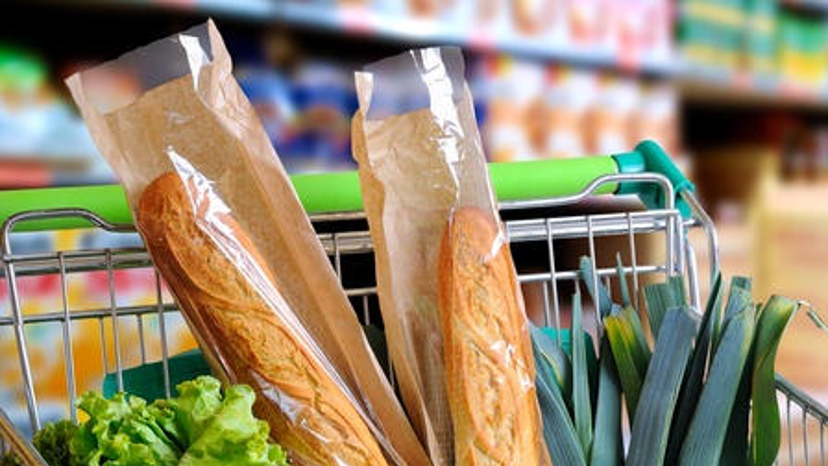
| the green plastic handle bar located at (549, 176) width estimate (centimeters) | 3.2 |
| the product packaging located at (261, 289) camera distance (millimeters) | 1551 |
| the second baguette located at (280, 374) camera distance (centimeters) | 153.5 |
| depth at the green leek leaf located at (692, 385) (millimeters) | 1659 |
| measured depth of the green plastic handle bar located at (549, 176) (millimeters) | 1736 |
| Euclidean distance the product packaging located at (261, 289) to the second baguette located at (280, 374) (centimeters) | 6.9 |
